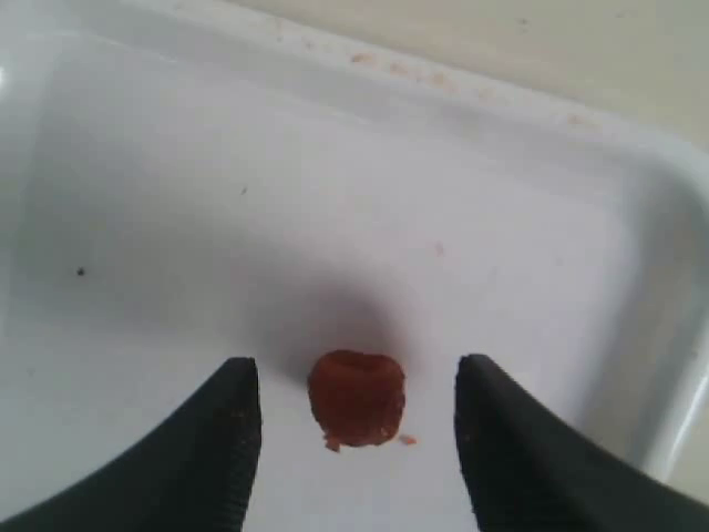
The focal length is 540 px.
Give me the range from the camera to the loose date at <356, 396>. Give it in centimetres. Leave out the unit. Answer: 12.6
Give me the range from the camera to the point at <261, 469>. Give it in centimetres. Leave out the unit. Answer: 15.2
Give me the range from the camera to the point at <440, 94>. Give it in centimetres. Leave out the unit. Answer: 12.7
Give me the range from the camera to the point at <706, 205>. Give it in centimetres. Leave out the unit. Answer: 12.0
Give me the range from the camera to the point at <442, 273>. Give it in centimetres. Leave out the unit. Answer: 13.7
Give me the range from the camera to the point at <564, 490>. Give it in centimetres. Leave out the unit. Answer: 6.9
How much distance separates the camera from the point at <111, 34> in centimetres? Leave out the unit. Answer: 14.2
